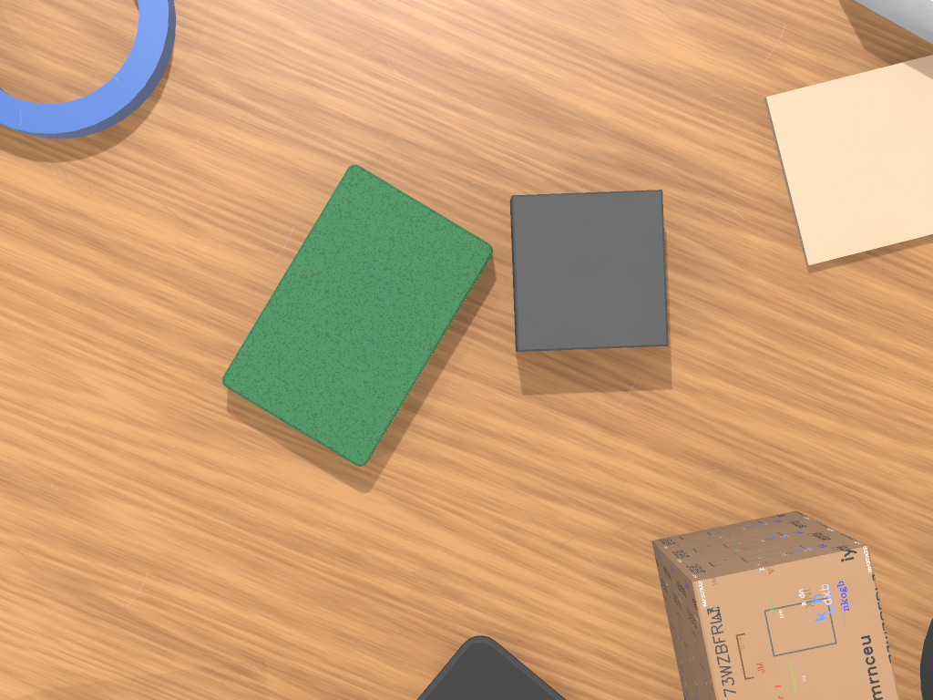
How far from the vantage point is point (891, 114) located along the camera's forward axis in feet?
3.163

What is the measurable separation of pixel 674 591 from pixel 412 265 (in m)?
0.176

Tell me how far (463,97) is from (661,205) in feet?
0.337

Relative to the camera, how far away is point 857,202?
964mm

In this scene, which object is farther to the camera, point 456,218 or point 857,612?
point 456,218

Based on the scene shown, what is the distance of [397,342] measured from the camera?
0.946 m

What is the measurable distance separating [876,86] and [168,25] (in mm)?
302

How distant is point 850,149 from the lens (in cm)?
96.4

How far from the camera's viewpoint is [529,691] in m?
0.963

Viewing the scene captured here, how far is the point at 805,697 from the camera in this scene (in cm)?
79.6

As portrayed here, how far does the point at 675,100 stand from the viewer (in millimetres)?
971

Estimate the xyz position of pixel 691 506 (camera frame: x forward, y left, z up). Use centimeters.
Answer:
(97.1, -9.7, -6.7)

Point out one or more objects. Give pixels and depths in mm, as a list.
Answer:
- sponge (357, 315): 946 mm

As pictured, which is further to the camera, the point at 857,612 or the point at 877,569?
the point at 877,569

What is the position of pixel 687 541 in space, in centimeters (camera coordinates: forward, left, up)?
(93.5, -9.1, -7.9)

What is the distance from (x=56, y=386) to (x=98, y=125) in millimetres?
114

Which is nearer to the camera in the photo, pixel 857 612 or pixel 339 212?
pixel 857 612

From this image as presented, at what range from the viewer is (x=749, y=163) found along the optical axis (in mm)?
971
